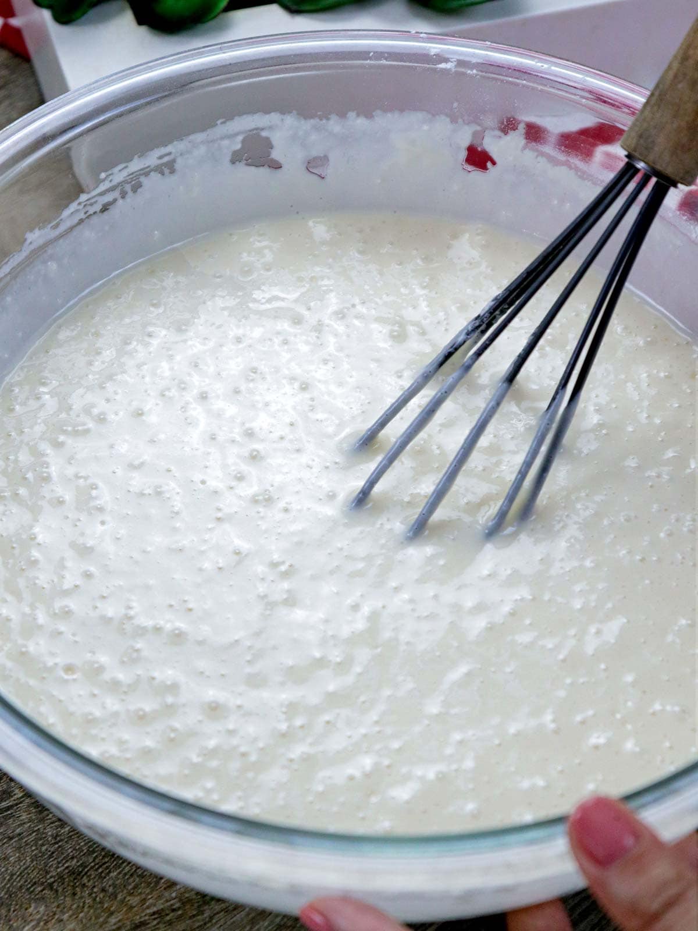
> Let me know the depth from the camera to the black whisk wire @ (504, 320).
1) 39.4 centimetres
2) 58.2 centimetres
1
